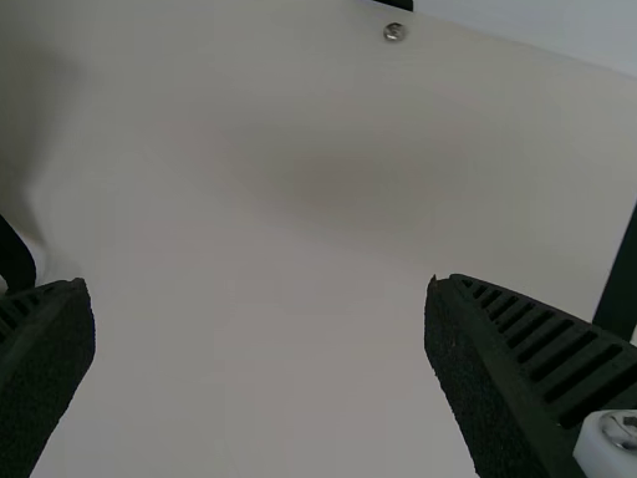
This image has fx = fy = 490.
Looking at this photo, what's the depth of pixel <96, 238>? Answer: Depth: 29.1 cm.
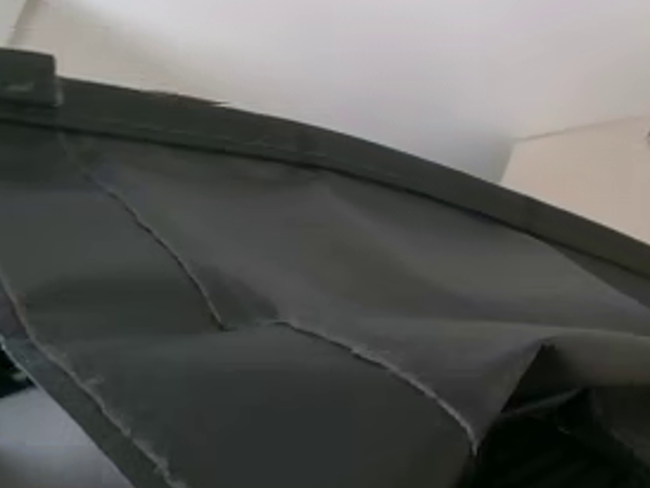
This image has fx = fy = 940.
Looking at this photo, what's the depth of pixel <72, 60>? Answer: Depth: 92.1 cm.
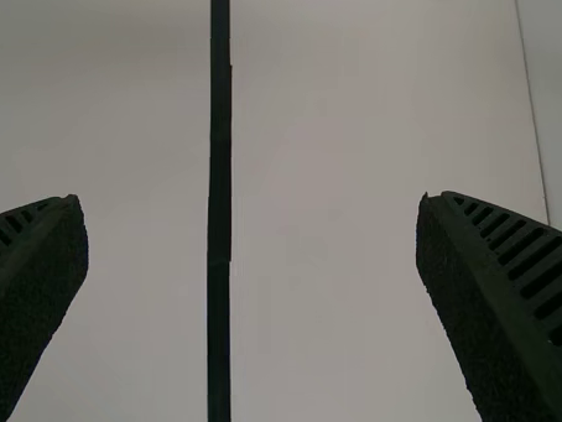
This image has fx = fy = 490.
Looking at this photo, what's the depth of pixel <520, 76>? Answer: Depth: 48.7 cm.
